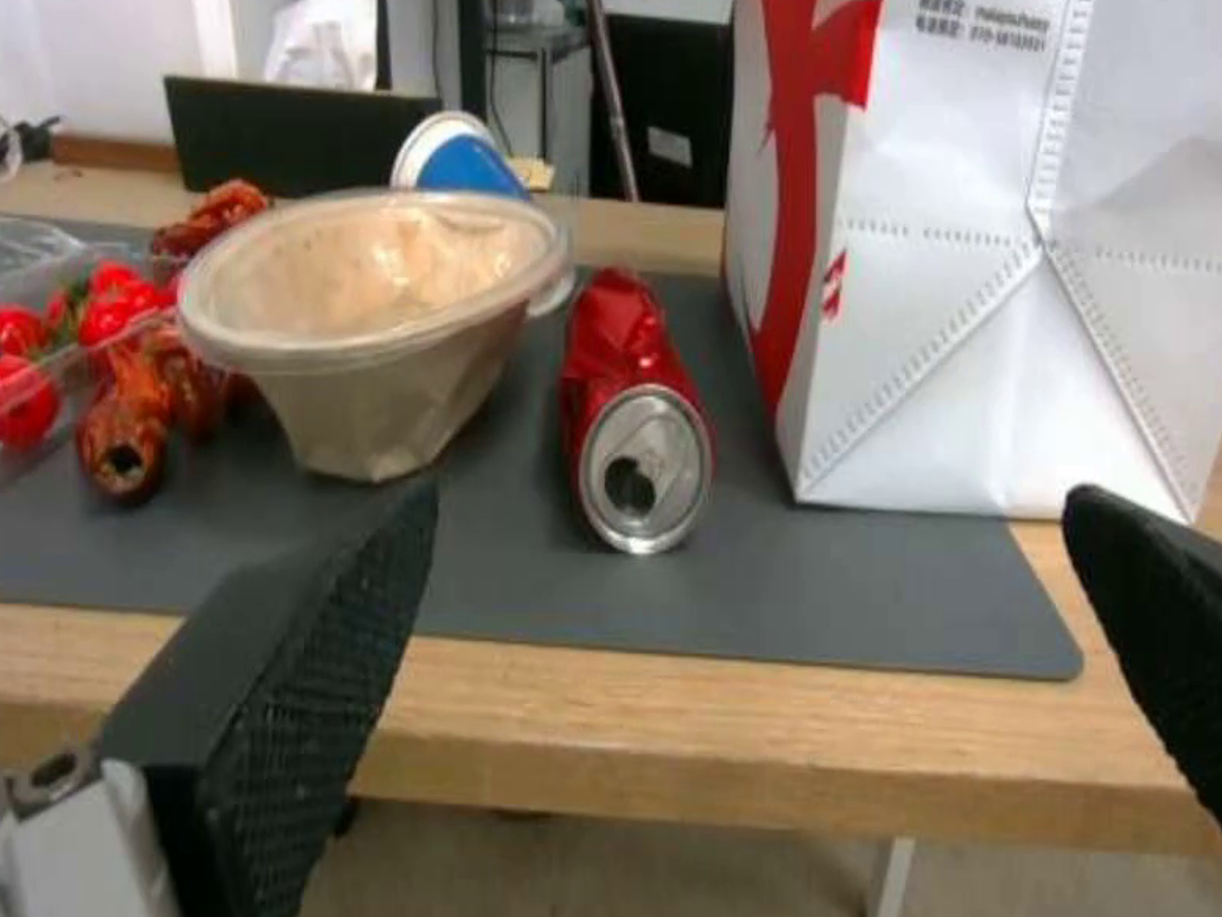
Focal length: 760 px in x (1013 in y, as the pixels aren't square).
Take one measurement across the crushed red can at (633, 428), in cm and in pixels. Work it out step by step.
Real size ~ 13.4 cm
Edge pixels: (594, 277), (664, 549)
Size in pixels = sqrt((664 - 594)**2 + (549 - 277)**2) = 281 px
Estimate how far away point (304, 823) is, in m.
0.084
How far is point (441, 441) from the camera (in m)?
0.354
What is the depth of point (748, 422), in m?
0.419
